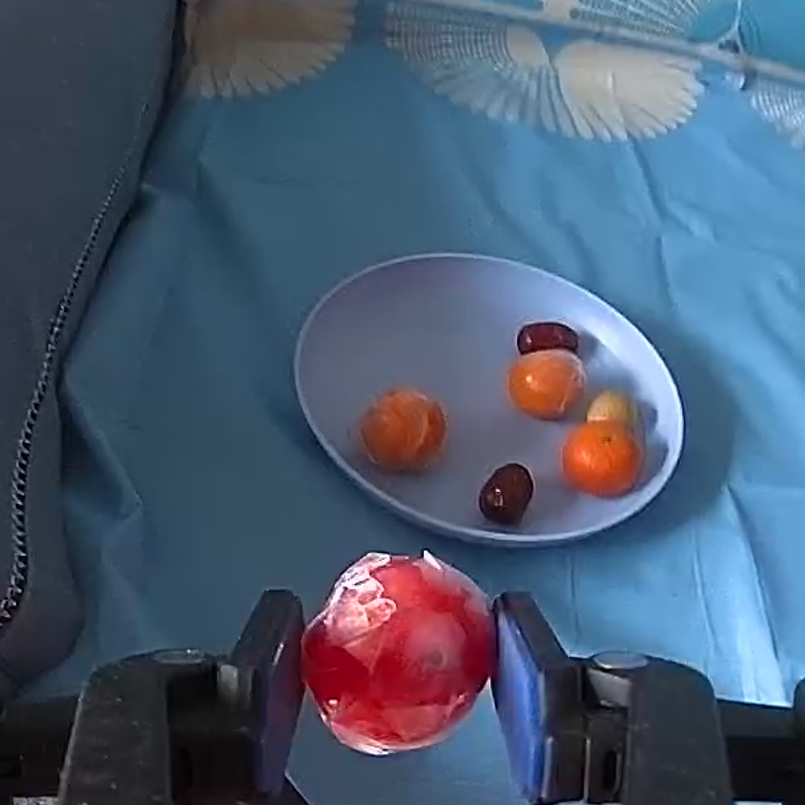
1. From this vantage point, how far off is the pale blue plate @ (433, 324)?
Approximately 22 inches.
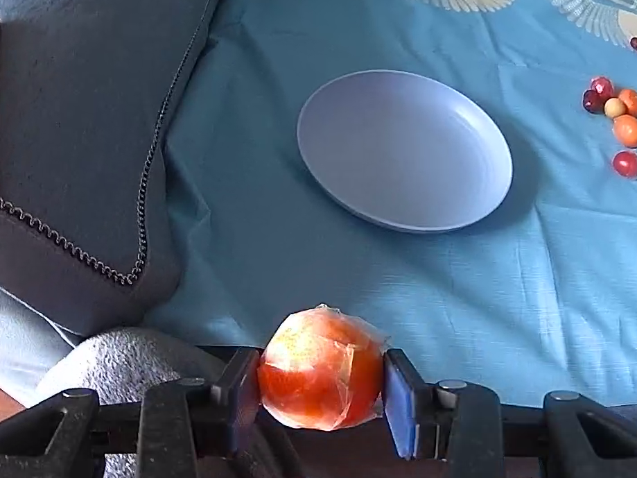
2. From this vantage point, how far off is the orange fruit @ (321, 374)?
Approximately 5 inches.
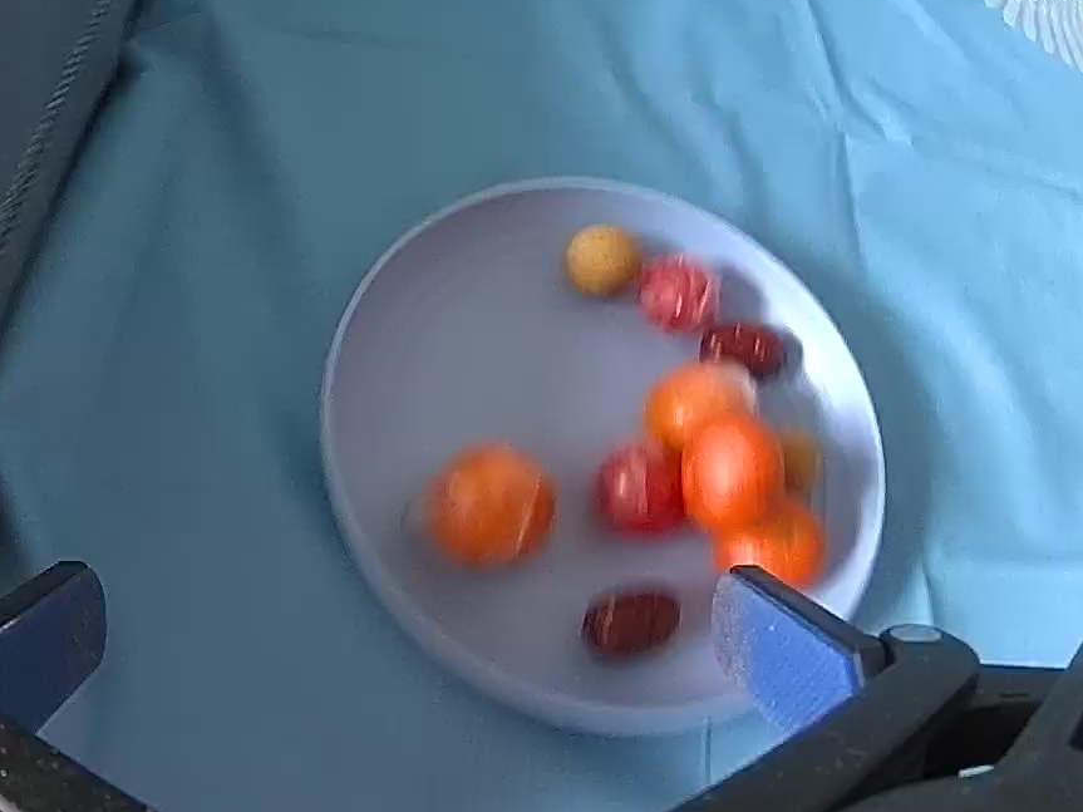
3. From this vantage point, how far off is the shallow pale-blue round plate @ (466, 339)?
Approximately 13 inches.
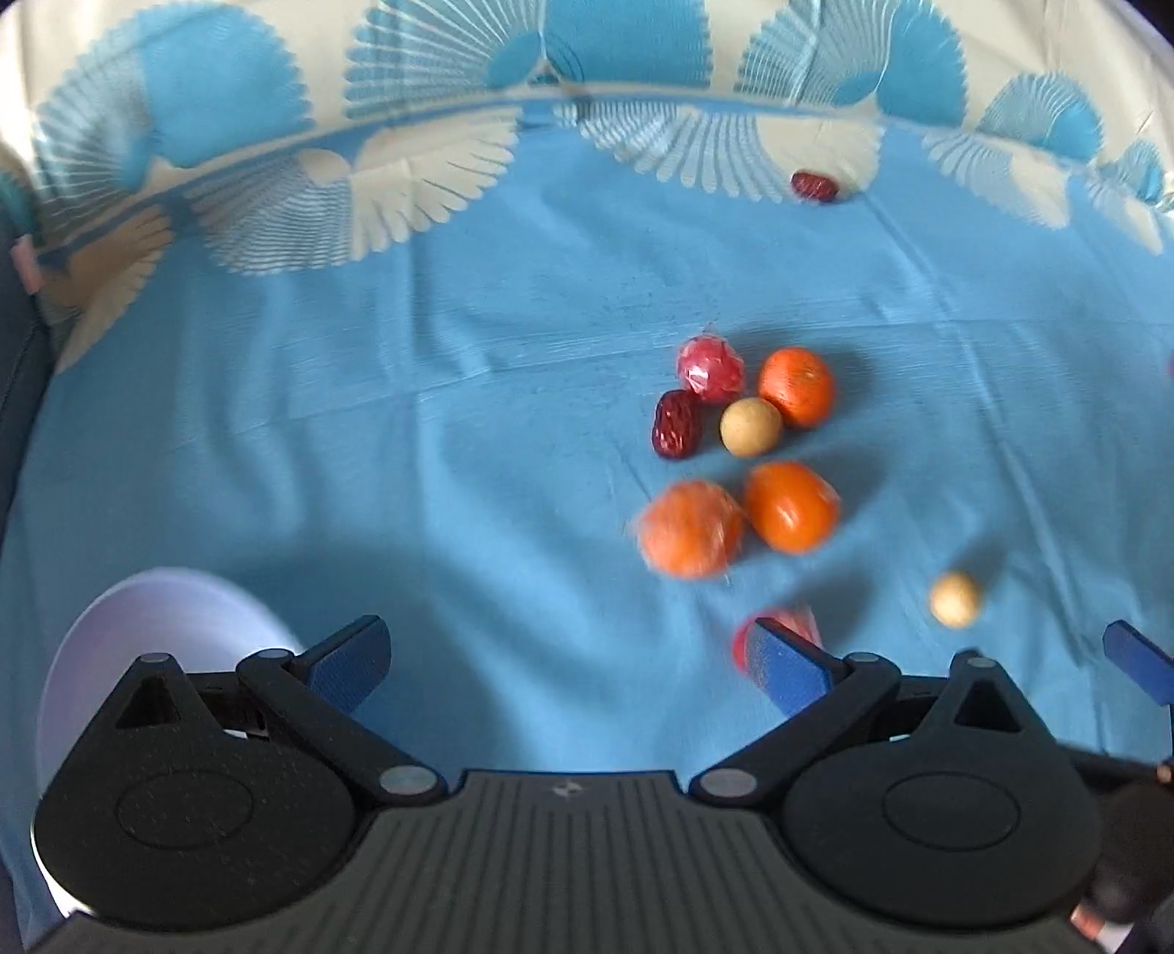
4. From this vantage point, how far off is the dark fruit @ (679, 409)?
Approximately 9 inches.
